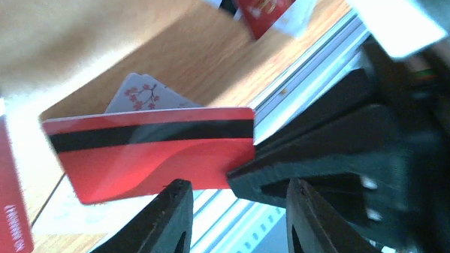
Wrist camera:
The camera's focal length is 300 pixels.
Measure how far the red vip card at (119, 156) is from the gripper's fingertips. I need it in cm. Digits only.
Answer:
5.4
